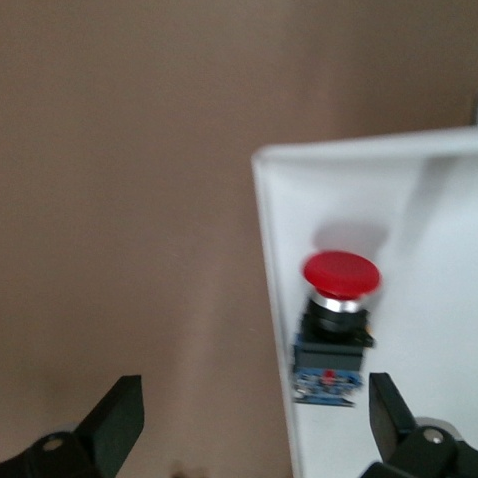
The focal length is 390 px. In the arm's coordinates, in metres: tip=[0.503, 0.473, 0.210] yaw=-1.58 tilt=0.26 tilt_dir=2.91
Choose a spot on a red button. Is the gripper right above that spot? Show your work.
Red button: at (339, 319)
Spot straight below the gripper: (280, 221)
Error right in the picture ≈ 0.047 m
Error up in the picture ≈ -0.043 m
Picture right, in the arm's axes = (cos(yaw), sin(yaw)) = (cos(-1.58), sin(-1.58)) = (-0.009, -1.000)
Picture up, in the arm's axes = (-sin(yaw), cos(yaw)) = (1.000, -0.009)
Move = error right × picture right + error up × picture up = 0.047 × (-0.009, -1.000) + (-0.043) × (1.000, -0.009) = (-0.043, -0.047) m
New position = tip + move = (0.503, 0.473) + (-0.043, -0.047) = (0.460, 0.426) m
Length of the move = √((-0.043)² + (-0.047)²) = 0.064 m
Lined up (within 0.02 m)? 0.064 ≥ 0.02, so no
